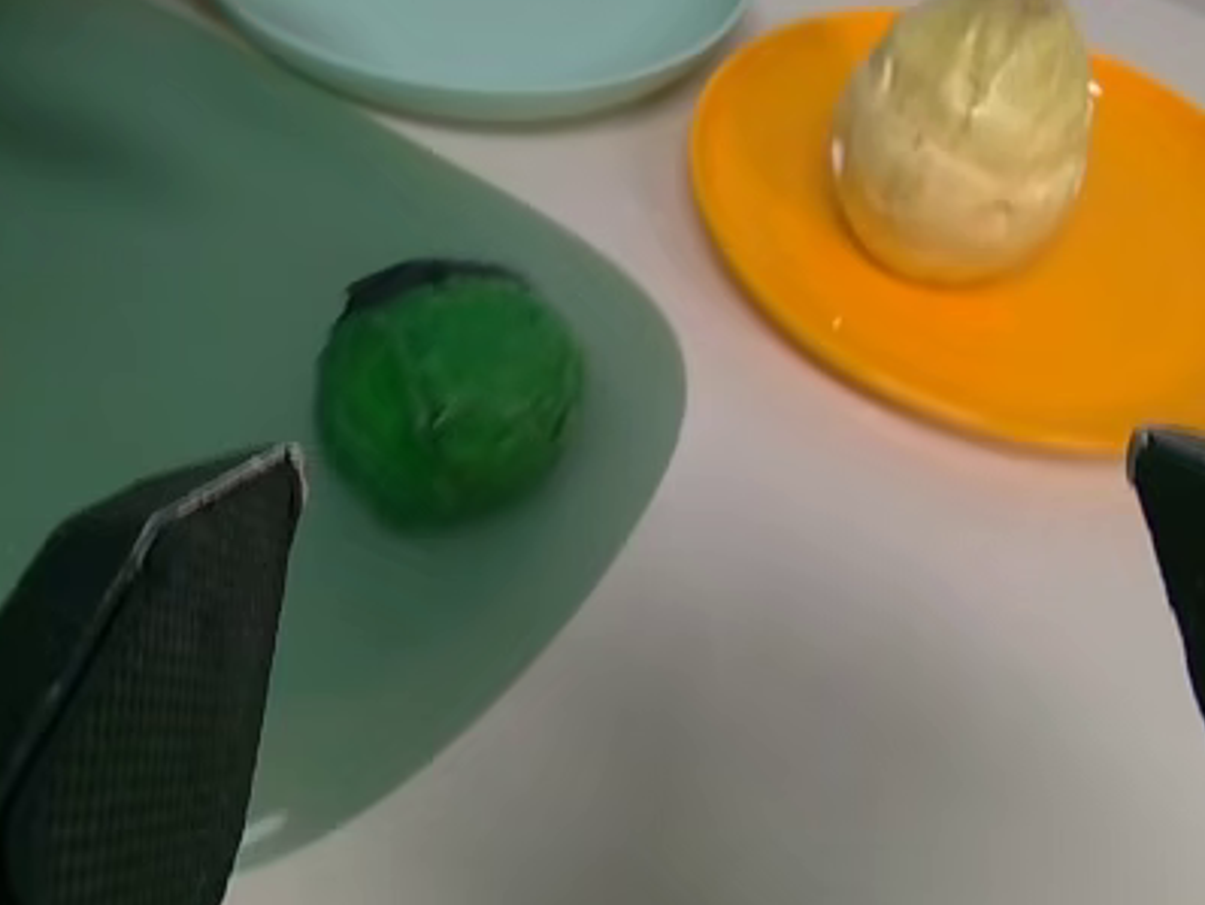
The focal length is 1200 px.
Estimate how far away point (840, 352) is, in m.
0.311
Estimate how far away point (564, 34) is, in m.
0.404
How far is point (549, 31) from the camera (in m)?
0.405
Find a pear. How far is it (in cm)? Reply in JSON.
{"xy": [967, 113], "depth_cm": 30.3}
